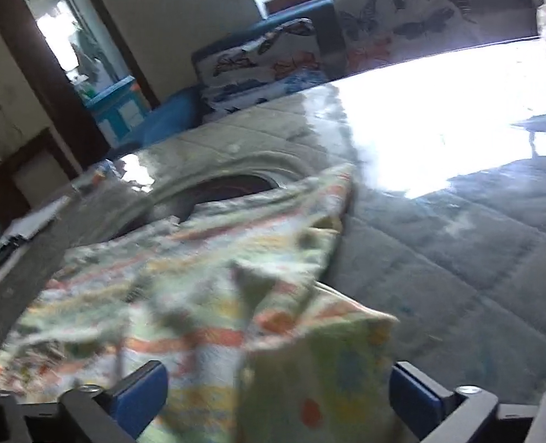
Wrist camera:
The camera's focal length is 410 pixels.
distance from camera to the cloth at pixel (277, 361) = 16 centimeters
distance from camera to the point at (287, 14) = 175 centimeters
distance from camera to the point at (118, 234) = 44 centimeters
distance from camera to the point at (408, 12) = 147 centimeters
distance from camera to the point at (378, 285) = 21 centimeters
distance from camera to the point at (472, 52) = 47 centimeters
